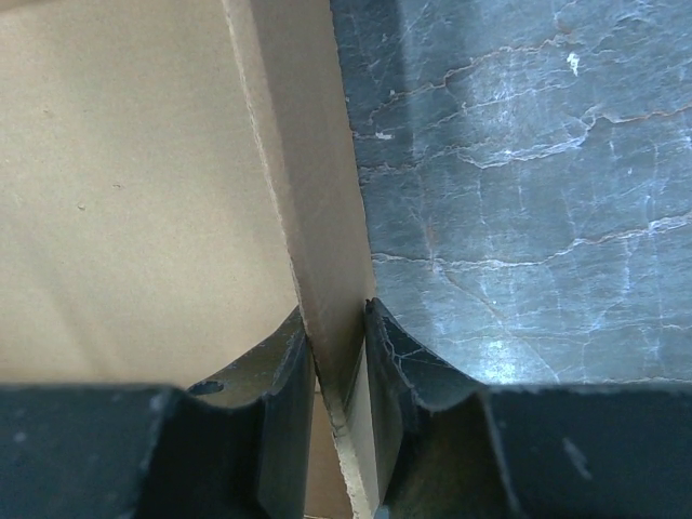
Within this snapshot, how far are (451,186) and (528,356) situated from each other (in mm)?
81

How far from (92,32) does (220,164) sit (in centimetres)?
5.8

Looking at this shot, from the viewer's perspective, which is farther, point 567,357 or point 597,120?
point 567,357

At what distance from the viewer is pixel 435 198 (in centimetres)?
15.0

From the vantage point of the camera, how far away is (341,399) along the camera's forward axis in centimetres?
11.9

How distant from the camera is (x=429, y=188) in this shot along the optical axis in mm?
148

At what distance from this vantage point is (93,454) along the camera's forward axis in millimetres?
31

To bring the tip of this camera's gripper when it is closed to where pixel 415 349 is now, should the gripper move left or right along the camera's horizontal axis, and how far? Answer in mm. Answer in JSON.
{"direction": "right", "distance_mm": 18}

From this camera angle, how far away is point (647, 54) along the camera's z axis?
0.389 feet

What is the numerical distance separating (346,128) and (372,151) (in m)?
0.014

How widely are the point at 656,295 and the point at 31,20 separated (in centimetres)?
23.7

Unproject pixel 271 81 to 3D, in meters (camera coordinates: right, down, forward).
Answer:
(-0.015, -0.036, 0.084)

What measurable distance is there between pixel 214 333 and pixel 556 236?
0.149 metres

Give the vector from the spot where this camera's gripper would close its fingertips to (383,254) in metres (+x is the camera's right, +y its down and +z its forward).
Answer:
(0.016, -0.019, 0.014)

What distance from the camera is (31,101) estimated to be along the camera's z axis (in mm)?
154

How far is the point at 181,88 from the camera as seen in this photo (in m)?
0.141

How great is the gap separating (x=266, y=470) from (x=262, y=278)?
11.8cm

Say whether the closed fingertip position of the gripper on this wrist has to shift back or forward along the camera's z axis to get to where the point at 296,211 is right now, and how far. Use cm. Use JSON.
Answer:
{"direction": "back", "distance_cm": 5.5}

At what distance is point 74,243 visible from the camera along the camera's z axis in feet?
0.600

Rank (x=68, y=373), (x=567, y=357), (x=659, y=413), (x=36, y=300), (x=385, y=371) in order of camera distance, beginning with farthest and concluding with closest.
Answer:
(x=68, y=373) → (x=36, y=300) → (x=567, y=357) → (x=385, y=371) → (x=659, y=413)

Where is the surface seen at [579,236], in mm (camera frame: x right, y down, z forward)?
(82, -9, 147)

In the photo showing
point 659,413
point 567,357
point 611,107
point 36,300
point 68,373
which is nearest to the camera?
point 659,413

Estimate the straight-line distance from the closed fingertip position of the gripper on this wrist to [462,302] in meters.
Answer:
0.052

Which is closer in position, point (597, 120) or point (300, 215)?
point (300, 215)

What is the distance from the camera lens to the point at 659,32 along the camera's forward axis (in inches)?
4.55

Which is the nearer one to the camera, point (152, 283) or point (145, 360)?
point (152, 283)

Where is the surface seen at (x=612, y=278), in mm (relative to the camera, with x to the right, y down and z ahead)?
(97, 6, 152)
